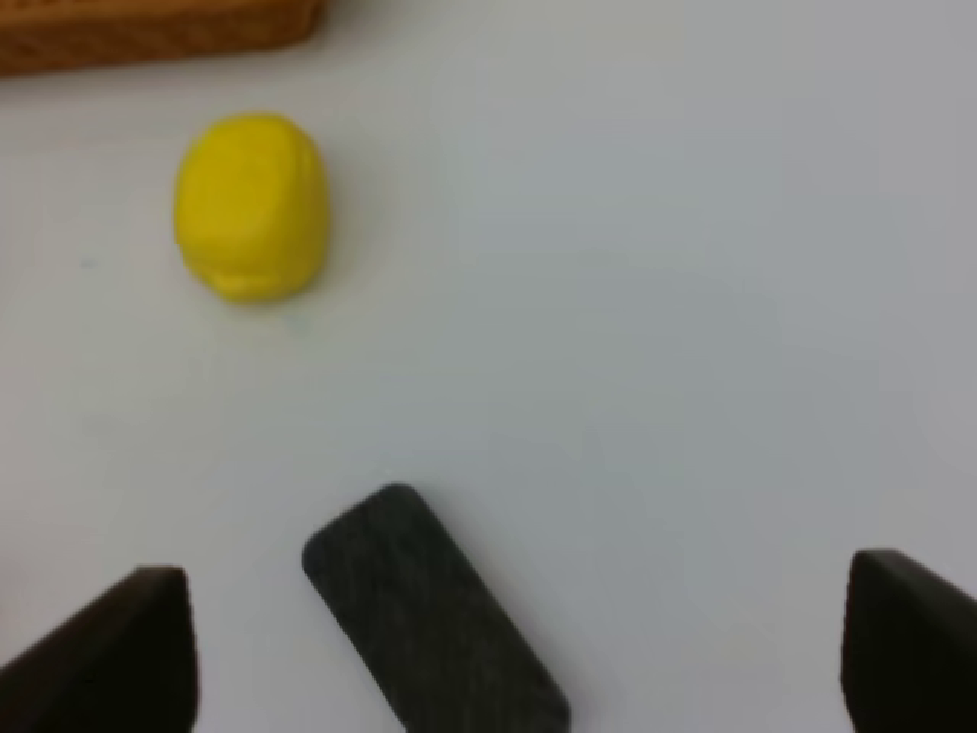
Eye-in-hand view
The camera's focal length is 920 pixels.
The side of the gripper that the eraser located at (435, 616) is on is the left.
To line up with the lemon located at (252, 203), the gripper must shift left.
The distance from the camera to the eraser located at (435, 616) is 32.0 cm.
